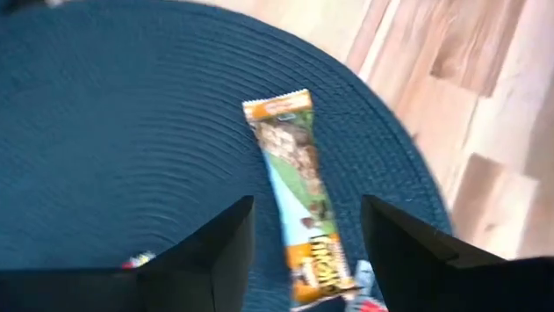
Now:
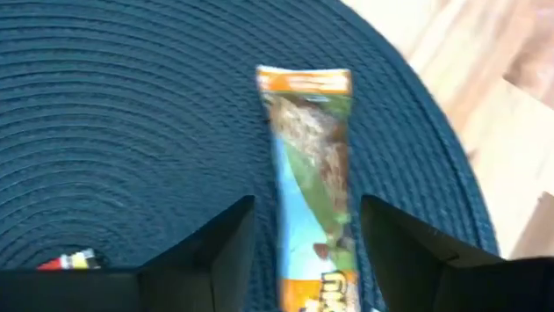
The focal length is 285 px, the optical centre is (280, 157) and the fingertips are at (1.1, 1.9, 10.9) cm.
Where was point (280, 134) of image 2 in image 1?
[265, 148]
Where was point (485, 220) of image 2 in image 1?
[431, 182]
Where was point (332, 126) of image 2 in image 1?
[300, 134]
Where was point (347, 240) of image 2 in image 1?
[327, 212]
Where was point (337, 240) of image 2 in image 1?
[319, 214]
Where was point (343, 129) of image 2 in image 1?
[309, 135]
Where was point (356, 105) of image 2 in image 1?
[322, 115]
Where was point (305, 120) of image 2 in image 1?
[280, 135]
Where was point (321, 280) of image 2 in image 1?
[311, 242]
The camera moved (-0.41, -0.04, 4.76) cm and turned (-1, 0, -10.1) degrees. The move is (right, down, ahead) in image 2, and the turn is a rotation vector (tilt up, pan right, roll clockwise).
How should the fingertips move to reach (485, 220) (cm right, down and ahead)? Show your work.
In image 1: (431, 182)
Lens distortion: small
With the camera's turn undone = (431, 182) rotated by (1, 0, 10.1) degrees = (424, 203)
Parallax in x = 424 - 485 = -61 px
Pixels from centre = 424 - 280 = 144 px
Depth = (focal length * move right - pixels from centre * move ahead) / parallax = (285 * (-0.41) - 144 * 4.76) / (-61) = (-116.85 - 685.44) / (-61) = -802.29 / (-61) = 13.2 cm
Right of the camera = (x - centre x) * depth / focal length = (485 - 280) * 13.2 / 285 = 9.5 cm
Down from the camera = (y - centre y) * depth / focal length = (220 - 157) * 13.2 / 285 = 2.9 cm
From the fingertips = (right, down, depth) - fingertips = (9.5, 2.9, 13.2) - (1.1, 1.9, 10.9) = (8.4, 1.0, 2.3) cm
Is that point where the fingertips would close? no
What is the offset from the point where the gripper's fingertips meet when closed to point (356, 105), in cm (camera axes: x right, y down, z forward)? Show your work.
In image 1: (322, 115)
Lens distortion: small
With the camera's turn undone = (322, 115) rotated by (1, 0, 10.1) degrees = (329, 118)
Parallax in x = 329 - 356 = -27 px
Pixels from centre = 329 - 280 = 49 px
Depth = (focal length * move right - pixels from centre * move ahead) / parallax = (285 * (-0.41) - 49 * 4.76) / (-27) = (-116.85 - 233.24) / (-27) = -350.09 / (-27) = 13.0 cm
Right of the camera = (x - centre x) * depth / focal length = (356 - 280) * 13.0 / 285 = 3.5 cm
Down from the camera = (y - centre y) * depth / focal length = (105 - 157) * 13.0 / 285 = -2.4 cm
From the fingertips = (right, down, depth) - fingertips = (3.5, -2.4, 13.0) - (1.1, 1.9, 10.9) = (2.4, -4.3, 2.1) cm
Is that point where the fingertips would close? no
